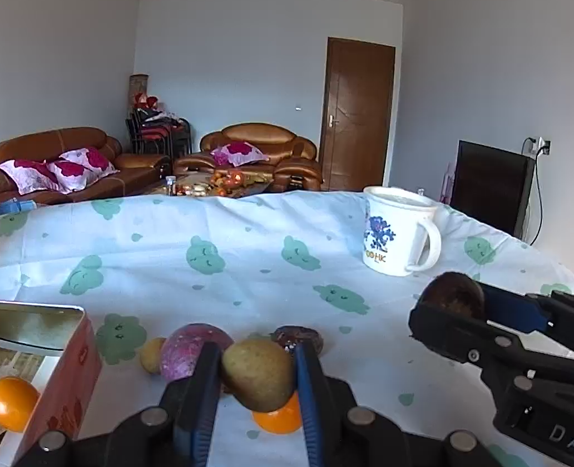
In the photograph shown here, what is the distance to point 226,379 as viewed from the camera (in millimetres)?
102

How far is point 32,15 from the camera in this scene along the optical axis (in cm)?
199.5

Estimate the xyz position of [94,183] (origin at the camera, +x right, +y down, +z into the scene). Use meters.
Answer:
(-1.548, -0.440, 2.430)

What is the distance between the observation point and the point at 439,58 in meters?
2.721

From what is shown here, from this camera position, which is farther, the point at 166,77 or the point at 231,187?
the point at 166,77

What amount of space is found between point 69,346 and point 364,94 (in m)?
4.498

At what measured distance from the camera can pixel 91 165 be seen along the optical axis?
2.567 metres

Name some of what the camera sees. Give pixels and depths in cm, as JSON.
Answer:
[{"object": "distant sofa", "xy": [45, 164], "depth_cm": 208.1}, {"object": "tablecloth", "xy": [246, 253], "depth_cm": 42.4}]

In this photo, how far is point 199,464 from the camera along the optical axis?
2.49 inches

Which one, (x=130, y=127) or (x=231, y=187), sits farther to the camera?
(x=130, y=127)

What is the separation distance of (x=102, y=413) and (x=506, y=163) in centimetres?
172.2

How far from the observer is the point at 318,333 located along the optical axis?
0.259m

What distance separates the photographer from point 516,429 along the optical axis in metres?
0.077

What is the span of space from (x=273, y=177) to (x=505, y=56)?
2329 millimetres

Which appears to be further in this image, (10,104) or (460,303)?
(10,104)

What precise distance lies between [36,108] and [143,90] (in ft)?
6.247

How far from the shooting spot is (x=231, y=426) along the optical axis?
0.595 ft

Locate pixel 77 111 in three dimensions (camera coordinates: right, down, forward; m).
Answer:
(-2.238, -1.396, 3.032)
